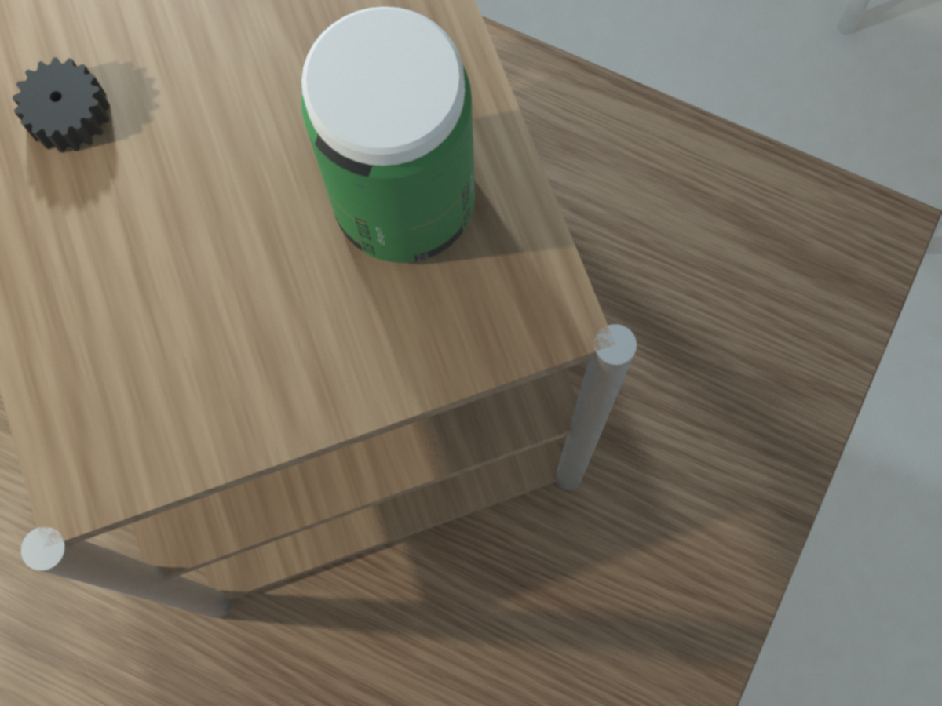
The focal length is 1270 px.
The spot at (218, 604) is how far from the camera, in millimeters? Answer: Around 955 mm
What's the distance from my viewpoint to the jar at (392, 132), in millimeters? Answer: Around 517 mm
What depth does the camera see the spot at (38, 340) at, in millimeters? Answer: Around 637 mm
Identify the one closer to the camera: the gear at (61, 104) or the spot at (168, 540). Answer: The gear at (61, 104)
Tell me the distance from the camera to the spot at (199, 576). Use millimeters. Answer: Around 1007 mm
